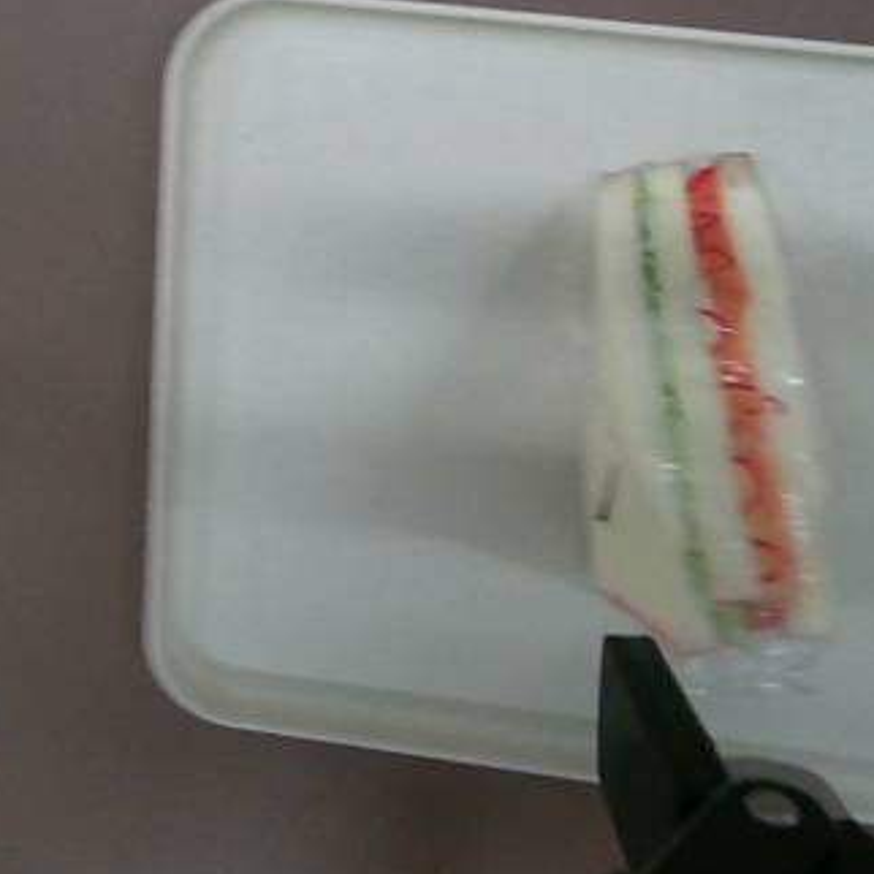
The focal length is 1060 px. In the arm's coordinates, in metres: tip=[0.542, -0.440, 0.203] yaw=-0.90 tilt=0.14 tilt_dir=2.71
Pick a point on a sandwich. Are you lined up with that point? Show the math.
Sandwich: at (720, 408)
Where the gripper would land: (409, 333)
Offset right in the picture ≈ 0.085 m
Offset up in the picture ≈ 0.003 m
Picture right, in the arm's axes = (cos(yaw), sin(yaw)) = (cos(-0.90), sin(-0.90)) = (0.622, -0.783)
Picture up, in the arm's axes = (-sin(yaw), cos(yaw)) = (0.783, 0.622)
Move = offset right * picture right + offset up * picture up = 0.085 * (0.622, -0.783) + 0.003 * (0.783, 0.622) = (0.055, -0.065) m
Goal = tip + move = (0.542, -0.440) + (0.055, -0.065) = (0.597, -0.505) m
Distance to move = sqrt(0.055^2 + (-0.065)^2) = 0.085 m
Lined up (within 0.02 m)? 0.085 >= 0.02, so no
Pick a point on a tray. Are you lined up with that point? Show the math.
Tray: at (370, 351)
Where the gripper would land: (409, 333)
Offset right in the picture ≈ -0.013 m
Offset up in the picture ≈ -0.007 m
Picture right, in the arm's axes = (cos(yaw), sin(yaw)) = (cos(-0.90), sin(-0.90)) = (0.622, -0.783)
Picture up, in the arm's axes = (-sin(yaw), cos(yaw)) = (0.783, 0.622)
Move = offset right * picture right + offset up * picture up = -0.013 * (0.622, -0.783) + (-0.007) * (0.783, 0.622) = (-0.014, 0.006) m
Goal = tip + move = (0.542, -0.440) + (-0.014, 0.006) = (0.528, -0.434) m
Distance to move = sqrt((-0.014)^2 + 0.006^2) = 0.015 m
Lined up (within 0.02 m)? 0.015 < 0.02, so yes
